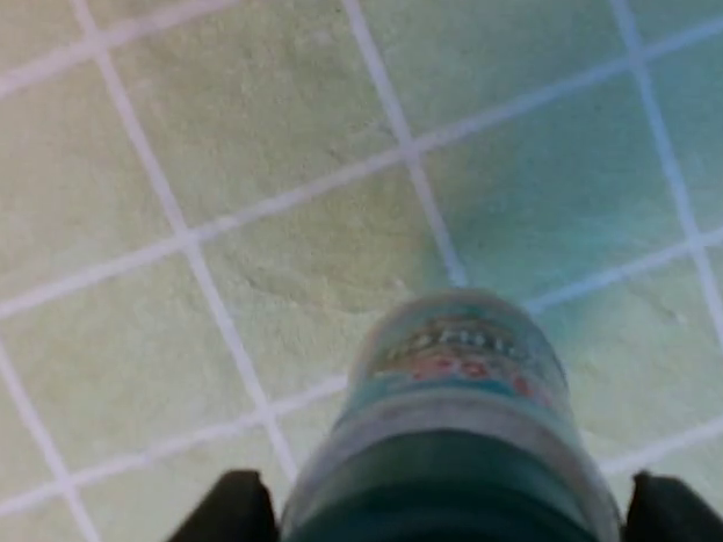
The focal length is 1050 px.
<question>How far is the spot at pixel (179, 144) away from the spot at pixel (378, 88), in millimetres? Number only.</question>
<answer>41</answer>
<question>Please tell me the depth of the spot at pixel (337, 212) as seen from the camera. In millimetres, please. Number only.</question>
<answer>212</answer>
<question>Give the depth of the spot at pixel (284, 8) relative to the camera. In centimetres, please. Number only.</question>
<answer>20.4</answer>
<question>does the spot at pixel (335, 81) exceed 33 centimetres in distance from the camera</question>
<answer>no</answer>
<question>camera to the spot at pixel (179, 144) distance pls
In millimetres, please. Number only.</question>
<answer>211</answer>
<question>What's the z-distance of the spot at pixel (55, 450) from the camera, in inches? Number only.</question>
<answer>8.9</answer>
